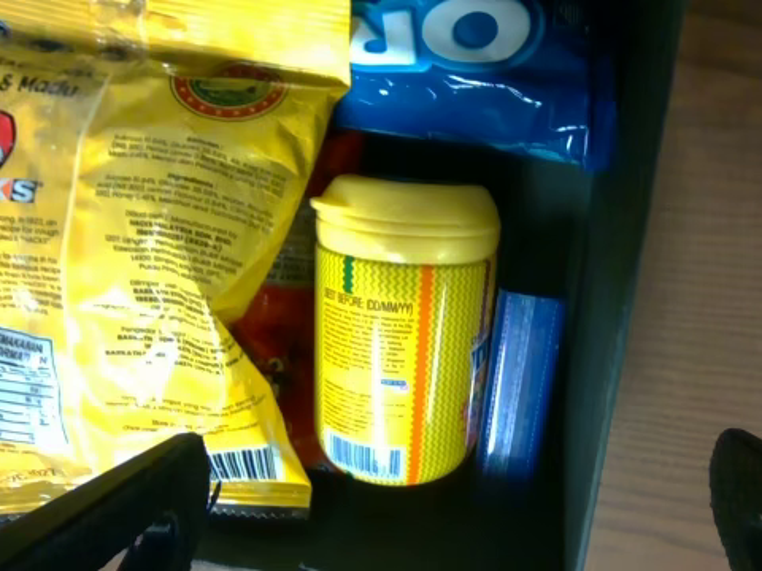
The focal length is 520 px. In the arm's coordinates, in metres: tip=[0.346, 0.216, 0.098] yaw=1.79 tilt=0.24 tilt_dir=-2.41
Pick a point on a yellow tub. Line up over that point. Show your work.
Yellow tub: at (402, 325)
Spot straight below the gripper: (476, 358)
Gap right in the picture ≈ -0.020 m
Gap up in the picture ≈ 0.013 m
Picture right, in the arm's axes = (cos(yaw), sin(yaw)) = (cos(1.79), sin(1.79)) = (-0.217, 0.976)
Picture up, in the arm's axes = (-sin(yaw), cos(yaw)) = (-0.976, -0.217)
Move = gap right × picture right + gap up × picture up = -0.020 × (-0.217, 0.976) + 0.013 × (-0.976, -0.217) = (-0.008, -0.022) m
New position = tip + move = (0.346, 0.216) + (-0.008, -0.022) = (0.338, 0.194) m
Distance to move = √((-0.008)² + (-0.022)²) = 0.023 m
Lined up already (within 0.02 m)? 0.023 ≥ 0.02, so no
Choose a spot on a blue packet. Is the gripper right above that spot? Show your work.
Blue packet: at (473, 64)
Spot straight below the gripper: (476, 358)
Gap right in the picture ≈ -0.003 m
Gap up in the picture ≈ 0.083 m
Picture right, in the arm's axes = (cos(yaw), sin(yaw)) = (cos(1.79), sin(1.79)) = (-0.217, 0.976)
Picture up, in the arm's axes = (-sin(yaw), cos(yaw)) = (-0.976, -0.217)
Move = gap right × picture right + gap up × picture up = -0.003 × (-0.217, 0.976) + 0.083 × (-0.976, -0.217) = (-0.080, -0.021) m
New position = tip + move = (0.346, 0.216) + (-0.080, -0.021) = (0.266, 0.195) m
Distance to move = √((-0.080)² + (-0.021)²) = 0.083 m
Lined up (within 0.02 m)? 0.083 ≥ 0.02, so no
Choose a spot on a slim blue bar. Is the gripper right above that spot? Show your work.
Slim blue bar: at (521, 381)
Spot straight below the gripper: (476, 358)
Gap right in the picture ≈ 0.013 m
Gap up in the picture ≈ -0.009 m
Picture right, in the arm's axes = (cos(yaw), sin(yaw)) = (cos(1.79), sin(1.79)) = (-0.217, 0.976)
Picture up, in the arm's axes = (-sin(yaw), cos(yaw)) = (-0.976, -0.217)
Move = gap right × picture right + gap up × picture up = 0.013 × (-0.217, 0.976) + (-0.009) × (-0.976, -0.217) = (0.006, 0.015) m
New position = tip + move = (0.346, 0.216) + (0.006, 0.015) = (0.352, 0.231) m
Distance to move = √(0.006² + 0.015²) = 0.016 m
Lined up (within 0.02 m)? 0.016 < 0.02, so yes
